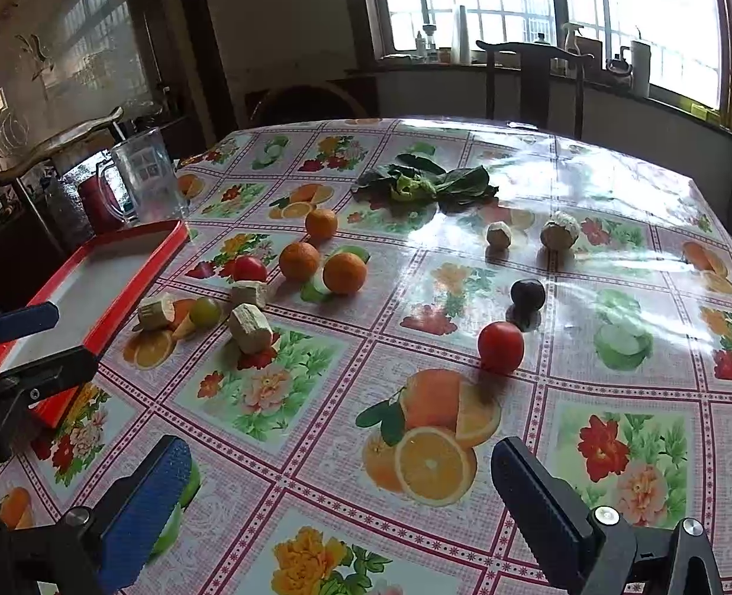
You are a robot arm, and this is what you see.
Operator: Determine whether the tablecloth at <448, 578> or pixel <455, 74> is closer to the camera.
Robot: The tablecloth at <448, 578> is in front.
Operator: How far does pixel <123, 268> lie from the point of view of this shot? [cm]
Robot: Somewhere near 41.2 cm.
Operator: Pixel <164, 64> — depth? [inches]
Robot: About 51.8 in from the camera.
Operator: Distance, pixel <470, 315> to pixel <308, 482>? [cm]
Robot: Somewhere around 16.9 cm.
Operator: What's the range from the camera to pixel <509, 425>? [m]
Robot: Maybe 0.195 m.
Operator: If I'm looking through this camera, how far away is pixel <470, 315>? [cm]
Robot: Roughly 27.2 cm.
